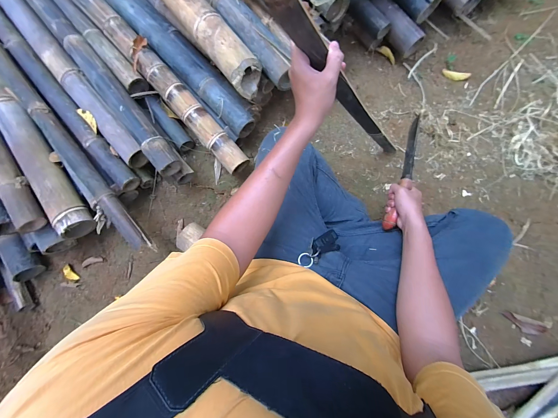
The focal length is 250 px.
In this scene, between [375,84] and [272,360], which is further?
[375,84]

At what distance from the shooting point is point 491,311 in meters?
0.725

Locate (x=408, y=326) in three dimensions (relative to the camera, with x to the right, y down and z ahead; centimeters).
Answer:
(23.3, 21.2, 45.1)

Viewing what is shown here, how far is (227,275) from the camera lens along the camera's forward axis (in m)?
0.348

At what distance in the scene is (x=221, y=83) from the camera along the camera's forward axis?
32.44 inches

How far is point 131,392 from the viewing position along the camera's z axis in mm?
178

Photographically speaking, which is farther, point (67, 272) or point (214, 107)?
point (67, 272)

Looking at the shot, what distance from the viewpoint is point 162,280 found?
295 mm

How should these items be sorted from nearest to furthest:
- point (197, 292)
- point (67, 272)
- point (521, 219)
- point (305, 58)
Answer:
1. point (197, 292)
2. point (305, 58)
3. point (521, 219)
4. point (67, 272)

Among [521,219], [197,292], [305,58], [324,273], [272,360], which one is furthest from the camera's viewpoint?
[521,219]

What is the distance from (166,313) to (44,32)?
1216 millimetres

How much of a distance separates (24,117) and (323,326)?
1.181 meters

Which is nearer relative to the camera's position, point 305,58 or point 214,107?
point 305,58

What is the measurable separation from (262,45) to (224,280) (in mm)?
670

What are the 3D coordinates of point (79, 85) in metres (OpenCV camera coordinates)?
(-0.668, -0.415, 0.838)

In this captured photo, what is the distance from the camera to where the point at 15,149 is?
0.834 meters

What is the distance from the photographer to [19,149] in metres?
0.840

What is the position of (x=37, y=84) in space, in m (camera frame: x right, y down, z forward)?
(-0.811, -0.419, 0.839)

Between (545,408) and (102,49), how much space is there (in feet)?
5.478

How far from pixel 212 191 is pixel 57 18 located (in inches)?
30.04

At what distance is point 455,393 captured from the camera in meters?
0.309

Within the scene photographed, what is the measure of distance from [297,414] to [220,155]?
0.693 metres

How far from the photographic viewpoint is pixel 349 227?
0.695 m
